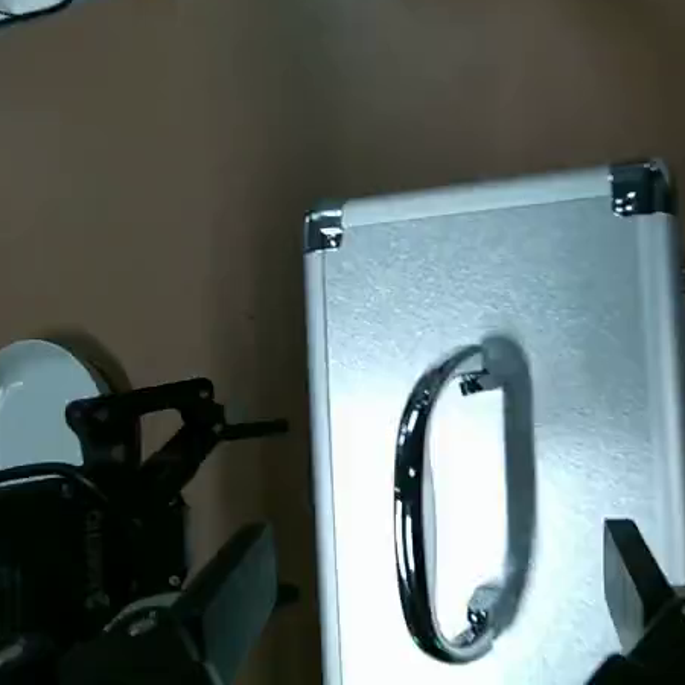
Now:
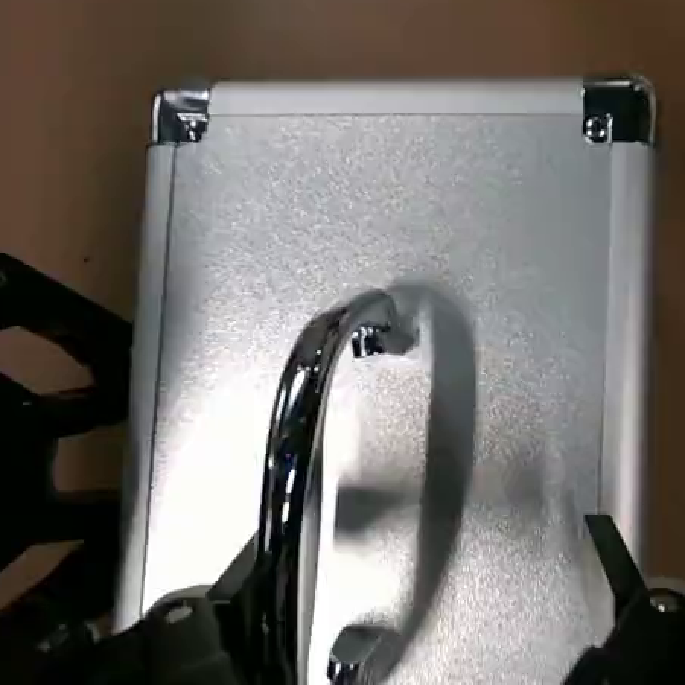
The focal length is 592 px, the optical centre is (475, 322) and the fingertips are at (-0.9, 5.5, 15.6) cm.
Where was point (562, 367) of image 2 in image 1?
[614, 390]
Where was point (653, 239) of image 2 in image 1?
[677, 285]
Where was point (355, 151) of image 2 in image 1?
[448, 242]
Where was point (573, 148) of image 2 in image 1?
[606, 222]
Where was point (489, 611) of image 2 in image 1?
[579, 573]
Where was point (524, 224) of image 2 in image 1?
[576, 284]
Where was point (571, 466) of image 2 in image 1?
[630, 462]
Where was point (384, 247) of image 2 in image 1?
[476, 311]
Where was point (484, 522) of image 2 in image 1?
[568, 507]
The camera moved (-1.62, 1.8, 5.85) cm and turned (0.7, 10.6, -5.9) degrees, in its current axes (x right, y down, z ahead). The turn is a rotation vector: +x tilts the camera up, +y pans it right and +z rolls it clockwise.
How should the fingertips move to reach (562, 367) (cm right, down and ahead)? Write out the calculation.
In image 1: (614, 390)
Lens distortion: small
Without the rotation = (614, 390) rotated by (-0.7, -10.6, 5.9) degrees = (494, 404)
Shift in x = 494 - 562 = -68 px
Pixels from centre = 494 - 475 = 19 px
Depth = (focal length * move right - pixels from centre * move ahead) / shift = (592 * (-1.62) - 19 * 5.85) / (-68) = (-959.04 - 111.15) / (-68) = -1070.19 / (-68) = 15.7 cm
Right of the camera = (x - centre x) * depth / focal length = (562 - 475) * 15.7 / 592 = 2.3 cm
Down from the camera = (y - centre y) * depth / focal length = (367 - 322) * 15.7 / 592 = 1.2 cm
Offset = (right, down, depth) - fingertips = (2.3, 1.2, 15.7) - (-0.9, 5.5, 15.6) = (3.2, -4.3, 0.1) cm
If I closed now, would that point be between the fingertips? no
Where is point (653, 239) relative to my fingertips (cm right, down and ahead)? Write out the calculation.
In image 1: (677, 285)
Lens distortion: small
Without the rotation = (677, 285) rotated by (-0.7, -10.6, 5.9) degrees = (563, 308)
Shift in x = 563 - 653 = -90 px
Pixels from centre = 563 - 475 = 88 px
Depth = (focal length * move right - pixels from centre * move ahead) / shift = (592 * (-1.62) - 88 * 5.85) / (-90) = (-959.04 - 514.8) / (-90) = -1473.84 / (-90) = 16.4 cm
Right of the camera = (x - centre x) * depth / focal length = (653 - 475) * 16.4 / 592 = 4.9 cm
Down from the camera = (y - centre y) * depth / focal length = (239 - 322) * 16.4 / 592 = -2.3 cm
Offset = (right, down, depth) - fingertips = (4.9, -2.3, 16.4) - (-0.9, 5.5, 15.6) = (5.8, -7.8, 0.8) cm
If I closed now, would that point be between the fingertips? no
